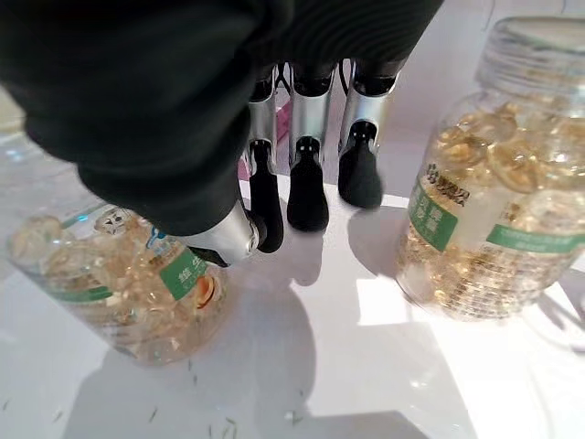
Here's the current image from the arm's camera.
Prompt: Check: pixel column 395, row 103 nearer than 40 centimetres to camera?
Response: yes

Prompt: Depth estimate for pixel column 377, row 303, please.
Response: about 13.5 centimetres

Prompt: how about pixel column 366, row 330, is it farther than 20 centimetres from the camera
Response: no

